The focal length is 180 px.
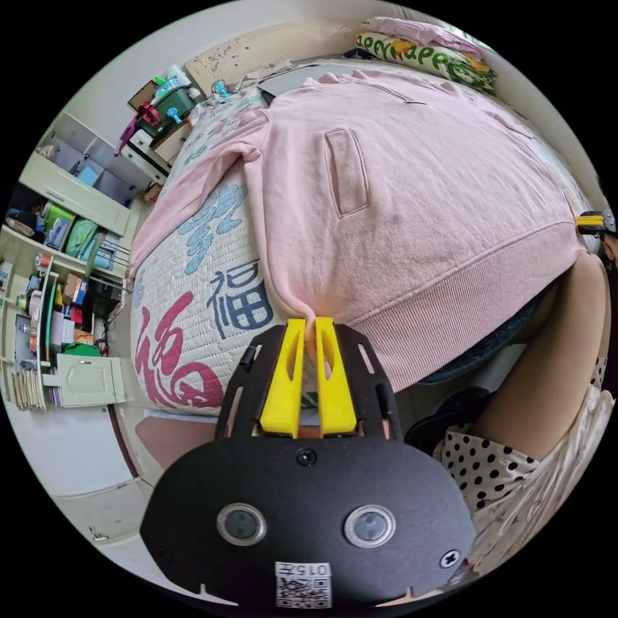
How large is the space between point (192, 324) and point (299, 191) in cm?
32.1

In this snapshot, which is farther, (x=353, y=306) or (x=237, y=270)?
(x=237, y=270)

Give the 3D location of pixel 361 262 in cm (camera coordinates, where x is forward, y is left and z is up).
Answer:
(23.0, -6.6, 7.0)

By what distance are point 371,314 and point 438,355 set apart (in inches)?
4.50

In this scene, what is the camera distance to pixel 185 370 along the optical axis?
0.988 ft

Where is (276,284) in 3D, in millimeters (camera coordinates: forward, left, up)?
(261, 52, 46)

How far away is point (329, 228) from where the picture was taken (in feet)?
0.825

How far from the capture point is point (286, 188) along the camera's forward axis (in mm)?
296

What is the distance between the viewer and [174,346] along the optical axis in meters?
0.306

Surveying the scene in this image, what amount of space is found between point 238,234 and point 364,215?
0.248 m

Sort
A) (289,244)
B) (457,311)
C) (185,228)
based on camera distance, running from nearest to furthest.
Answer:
(457,311) → (289,244) → (185,228)

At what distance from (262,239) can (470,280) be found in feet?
1.078

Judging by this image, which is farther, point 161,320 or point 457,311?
point 161,320

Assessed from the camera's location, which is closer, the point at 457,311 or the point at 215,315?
the point at 457,311

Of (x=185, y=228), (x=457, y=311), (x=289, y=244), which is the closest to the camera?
(x=457, y=311)

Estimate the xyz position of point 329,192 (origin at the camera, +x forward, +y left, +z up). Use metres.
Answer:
(0.260, -0.029, 0.204)

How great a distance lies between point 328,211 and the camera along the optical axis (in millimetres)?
256

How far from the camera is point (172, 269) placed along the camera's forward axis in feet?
1.183

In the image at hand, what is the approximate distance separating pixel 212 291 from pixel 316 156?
0.341 metres

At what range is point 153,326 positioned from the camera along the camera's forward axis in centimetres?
33.0

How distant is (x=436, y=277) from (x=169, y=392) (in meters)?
0.546

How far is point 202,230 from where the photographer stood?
1.214 feet

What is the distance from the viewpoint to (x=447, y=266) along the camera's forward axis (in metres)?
0.194
